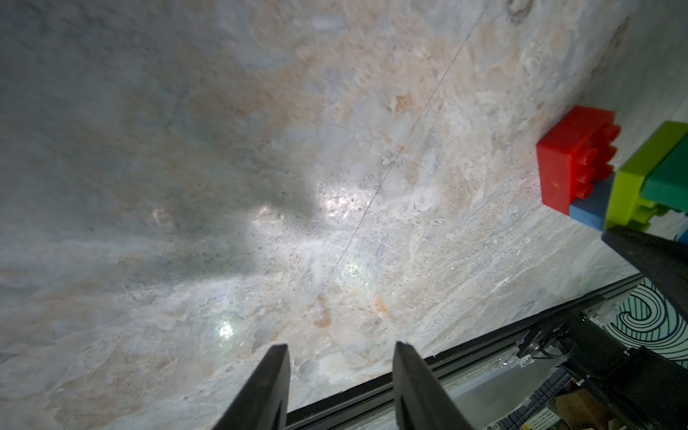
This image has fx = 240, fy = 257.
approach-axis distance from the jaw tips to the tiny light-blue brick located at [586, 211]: 76 millimeters
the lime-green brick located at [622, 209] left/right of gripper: right
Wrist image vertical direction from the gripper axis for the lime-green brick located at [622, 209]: up
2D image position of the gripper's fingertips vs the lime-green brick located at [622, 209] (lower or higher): lower
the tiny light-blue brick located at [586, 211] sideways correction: 156 millimeters right
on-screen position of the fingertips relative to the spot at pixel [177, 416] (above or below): above
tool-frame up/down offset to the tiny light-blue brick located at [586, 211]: 24 millimeters up
